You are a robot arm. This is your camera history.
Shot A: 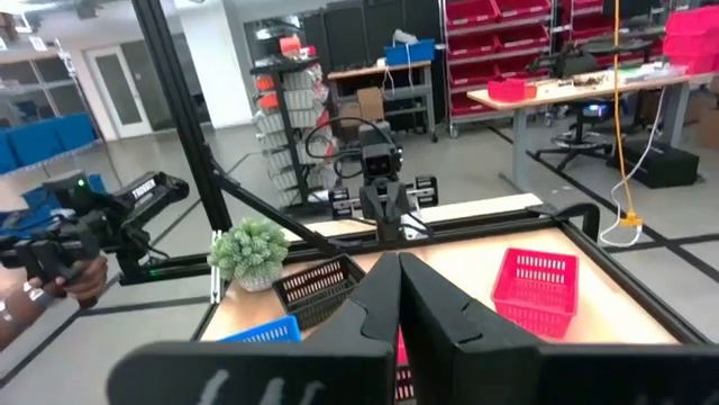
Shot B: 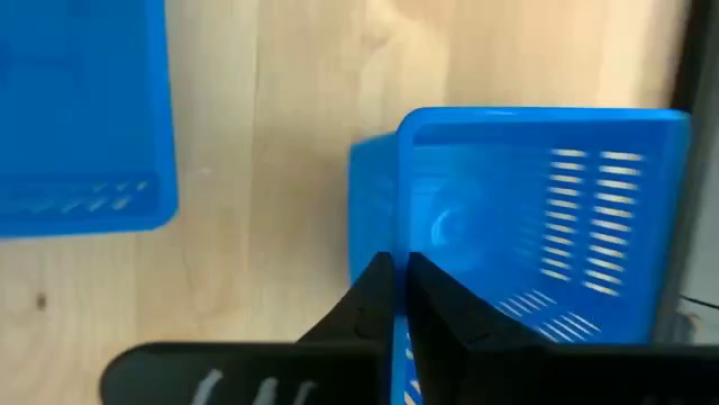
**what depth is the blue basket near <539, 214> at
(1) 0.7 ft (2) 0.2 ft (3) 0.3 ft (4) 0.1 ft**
(1)

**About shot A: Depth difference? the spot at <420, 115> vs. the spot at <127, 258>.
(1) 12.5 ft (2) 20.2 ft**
(1)

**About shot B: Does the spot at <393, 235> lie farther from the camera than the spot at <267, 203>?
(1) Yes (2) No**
(2)

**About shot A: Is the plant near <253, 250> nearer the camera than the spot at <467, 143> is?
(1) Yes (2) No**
(1)

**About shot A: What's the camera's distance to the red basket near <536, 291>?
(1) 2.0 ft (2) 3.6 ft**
(1)

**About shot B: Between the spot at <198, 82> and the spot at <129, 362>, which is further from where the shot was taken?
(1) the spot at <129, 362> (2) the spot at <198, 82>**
(2)

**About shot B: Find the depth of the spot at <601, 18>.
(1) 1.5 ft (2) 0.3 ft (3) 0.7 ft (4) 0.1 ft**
(3)

